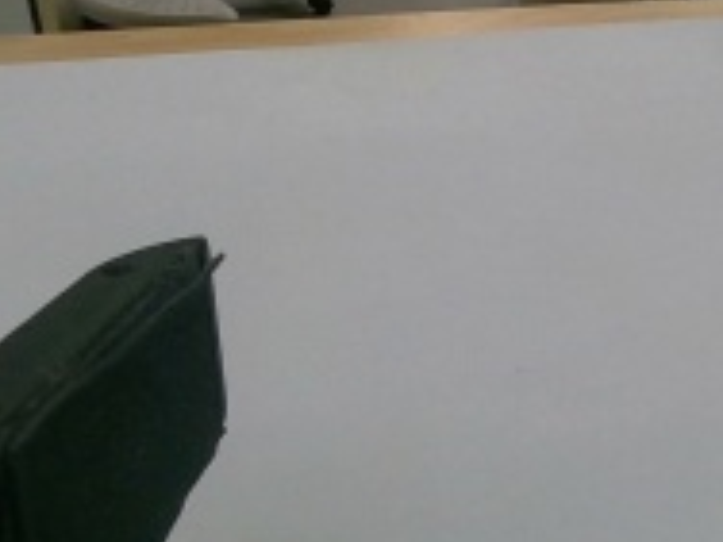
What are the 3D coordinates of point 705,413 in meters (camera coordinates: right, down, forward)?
(0.097, 0.041, 0.227)

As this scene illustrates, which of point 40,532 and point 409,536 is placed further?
point 409,536

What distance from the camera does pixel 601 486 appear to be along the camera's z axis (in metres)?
0.208

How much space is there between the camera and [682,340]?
0.252 meters

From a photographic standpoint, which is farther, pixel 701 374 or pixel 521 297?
pixel 521 297

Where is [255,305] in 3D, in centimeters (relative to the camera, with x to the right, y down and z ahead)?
(-3.1, 1.0, 26.9)

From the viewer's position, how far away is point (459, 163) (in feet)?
1.131

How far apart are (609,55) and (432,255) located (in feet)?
0.740

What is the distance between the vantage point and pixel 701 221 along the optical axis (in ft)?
1.009

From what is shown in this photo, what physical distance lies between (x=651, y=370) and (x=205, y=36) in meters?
0.359

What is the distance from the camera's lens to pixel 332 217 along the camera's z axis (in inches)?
12.26

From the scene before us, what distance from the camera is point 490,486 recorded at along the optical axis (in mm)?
209

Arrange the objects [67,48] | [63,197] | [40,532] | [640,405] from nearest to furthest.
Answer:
[40,532]
[640,405]
[63,197]
[67,48]

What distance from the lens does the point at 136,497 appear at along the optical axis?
82 millimetres

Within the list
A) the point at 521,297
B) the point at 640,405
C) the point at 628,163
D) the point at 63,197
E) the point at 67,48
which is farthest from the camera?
the point at 67,48

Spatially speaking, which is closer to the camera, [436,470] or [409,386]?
[436,470]

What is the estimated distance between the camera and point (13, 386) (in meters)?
0.071

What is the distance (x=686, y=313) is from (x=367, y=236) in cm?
11.3

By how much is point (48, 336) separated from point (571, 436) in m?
0.170

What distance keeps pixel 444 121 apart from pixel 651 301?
146mm

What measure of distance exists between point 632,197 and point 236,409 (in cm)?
17.9

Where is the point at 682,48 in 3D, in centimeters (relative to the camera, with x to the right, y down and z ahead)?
(18.7, -13.0, 46.0)

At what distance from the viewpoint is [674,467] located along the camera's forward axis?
211 millimetres
